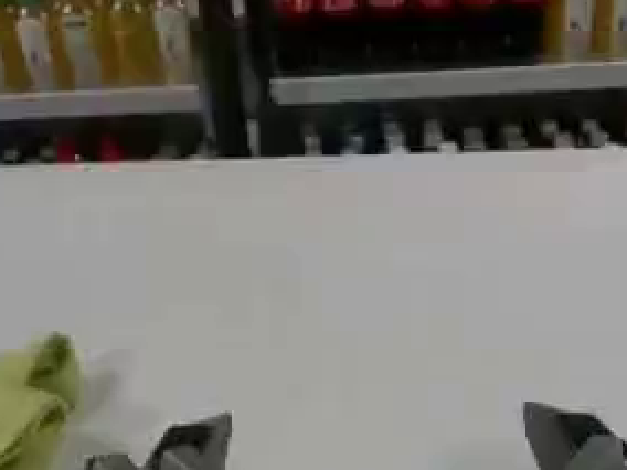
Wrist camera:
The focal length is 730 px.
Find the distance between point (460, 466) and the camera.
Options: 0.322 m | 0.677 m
0.322 m
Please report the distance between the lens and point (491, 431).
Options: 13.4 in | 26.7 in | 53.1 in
13.4 in
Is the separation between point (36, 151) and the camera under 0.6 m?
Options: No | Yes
No
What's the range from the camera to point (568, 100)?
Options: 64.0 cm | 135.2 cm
135.2 cm
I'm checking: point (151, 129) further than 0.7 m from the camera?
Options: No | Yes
Yes
